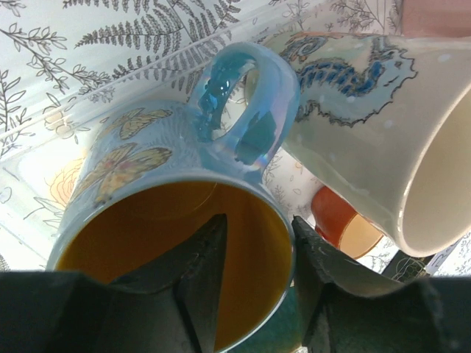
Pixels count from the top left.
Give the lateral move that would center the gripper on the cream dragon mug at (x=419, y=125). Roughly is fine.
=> right by 2 inches
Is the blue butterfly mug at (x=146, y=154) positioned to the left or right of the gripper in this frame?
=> left
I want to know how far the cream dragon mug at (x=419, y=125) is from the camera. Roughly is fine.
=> 4 inches
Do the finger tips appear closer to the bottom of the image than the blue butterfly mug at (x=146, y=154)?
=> yes
